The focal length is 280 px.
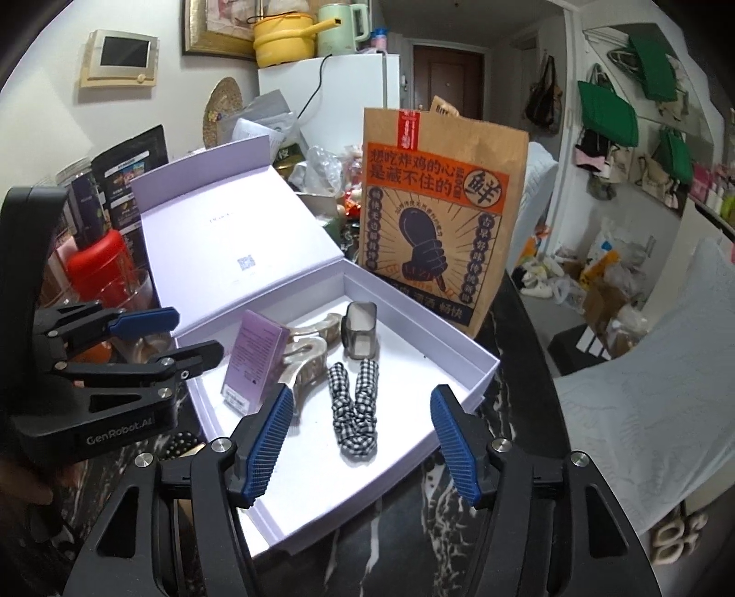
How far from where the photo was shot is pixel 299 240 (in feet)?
1.100

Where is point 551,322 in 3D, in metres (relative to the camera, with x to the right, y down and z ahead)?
(1.095, 0.052, 1.367)

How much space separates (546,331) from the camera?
131.7cm

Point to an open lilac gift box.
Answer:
(477,381)

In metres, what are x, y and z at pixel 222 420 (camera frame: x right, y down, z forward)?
(-0.134, 0.103, 0.235)

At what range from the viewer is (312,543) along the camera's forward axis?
15.7 cm

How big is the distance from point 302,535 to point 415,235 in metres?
0.272

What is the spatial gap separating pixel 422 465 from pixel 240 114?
0.706 metres

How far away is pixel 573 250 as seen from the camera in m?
1.598

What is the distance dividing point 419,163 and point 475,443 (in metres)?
0.231

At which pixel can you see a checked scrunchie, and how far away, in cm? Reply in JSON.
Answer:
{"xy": [355, 413], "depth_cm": 22.0}

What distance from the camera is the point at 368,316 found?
278 millimetres

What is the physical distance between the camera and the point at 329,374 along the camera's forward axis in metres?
0.256

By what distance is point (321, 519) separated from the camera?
0.135m

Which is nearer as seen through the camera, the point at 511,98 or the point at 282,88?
the point at 282,88

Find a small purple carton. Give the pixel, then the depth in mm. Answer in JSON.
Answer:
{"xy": [254, 358], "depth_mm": 233}

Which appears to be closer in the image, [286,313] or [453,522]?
[453,522]

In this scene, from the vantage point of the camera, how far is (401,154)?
229 mm

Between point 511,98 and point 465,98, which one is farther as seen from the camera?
point 465,98

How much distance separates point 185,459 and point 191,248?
295 mm
